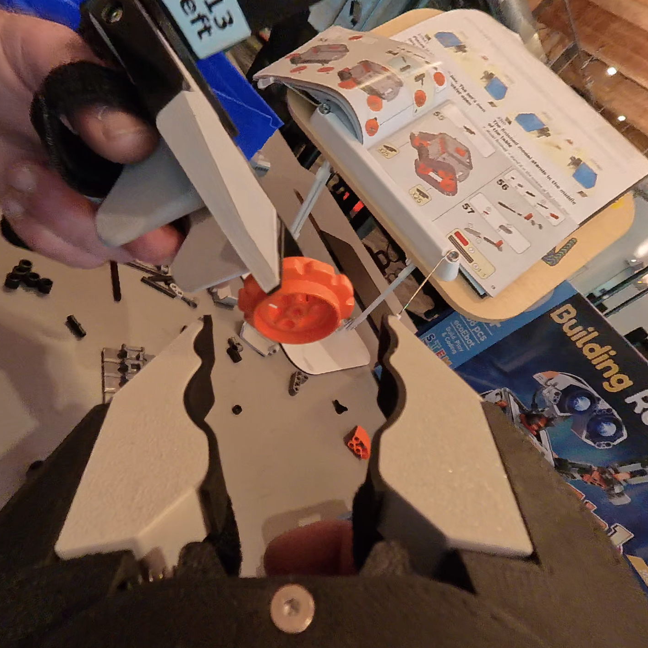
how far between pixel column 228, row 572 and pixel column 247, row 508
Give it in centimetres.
About 4.2 centimetres.
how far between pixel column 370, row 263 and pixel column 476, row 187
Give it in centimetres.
About 42.8 centimetres.
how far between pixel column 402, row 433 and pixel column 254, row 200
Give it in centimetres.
About 8.1 centimetres.
